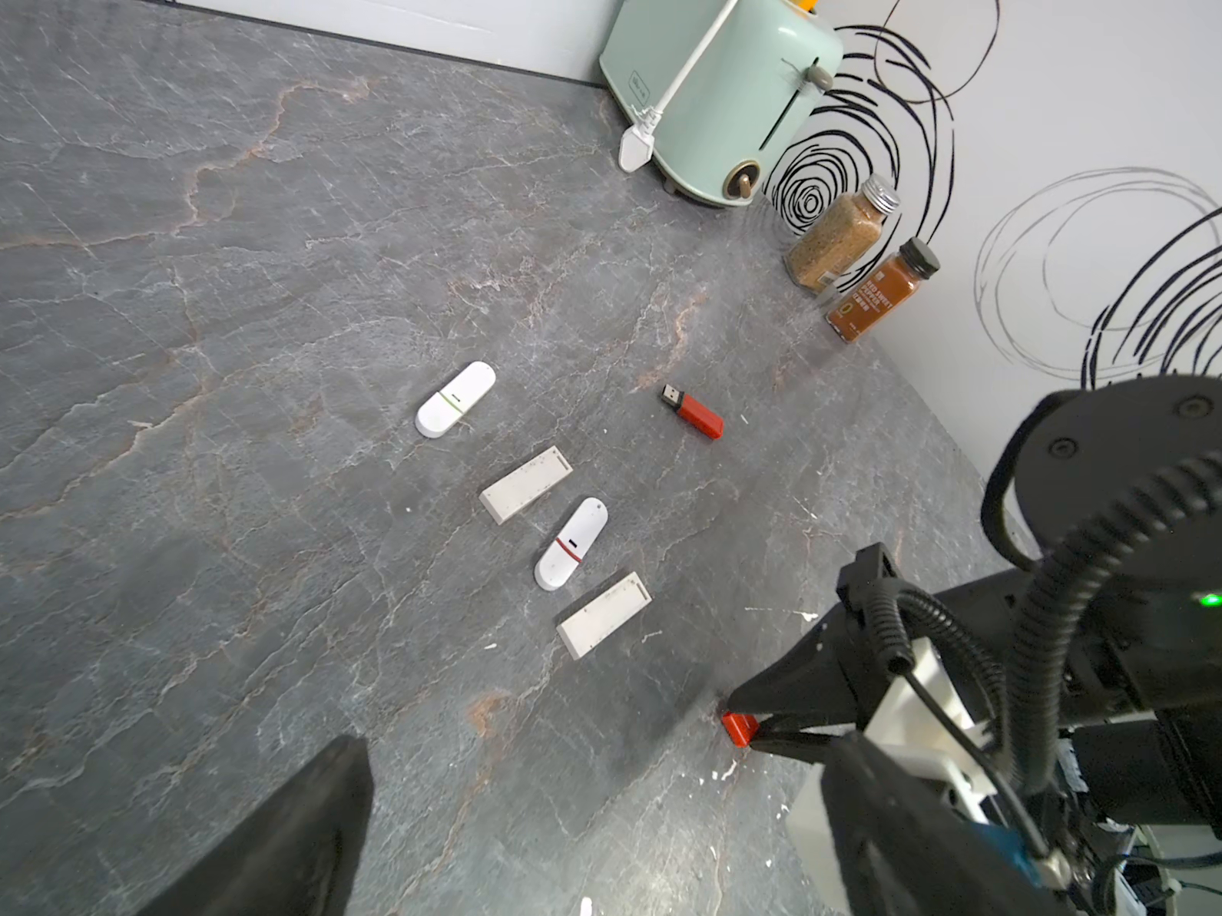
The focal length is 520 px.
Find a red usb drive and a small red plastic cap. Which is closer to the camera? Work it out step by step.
Red usb drive: pixel (689, 409), depth ≈ 37.9 cm
Small red plastic cap: pixel (740, 725), depth ≈ 27.6 cm
Compare the depths: 27.6 < 37.9
Answer: small red plastic cap
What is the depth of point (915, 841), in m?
0.069
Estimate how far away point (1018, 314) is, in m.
0.592
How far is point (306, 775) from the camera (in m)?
0.081
